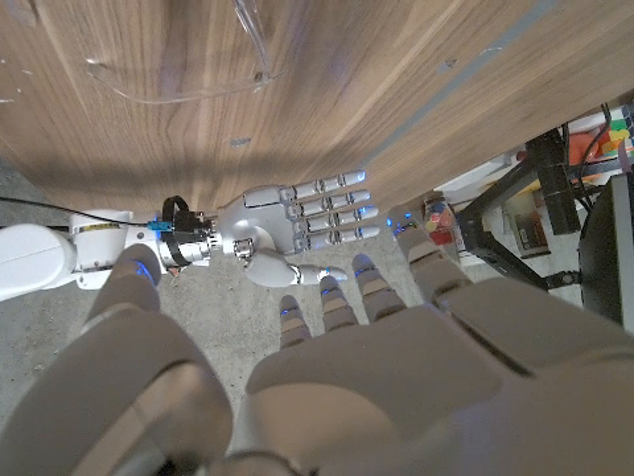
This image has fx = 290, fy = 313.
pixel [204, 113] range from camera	29.5cm
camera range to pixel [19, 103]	23.1cm
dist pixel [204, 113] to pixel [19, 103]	15.8cm
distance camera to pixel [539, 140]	54.5cm
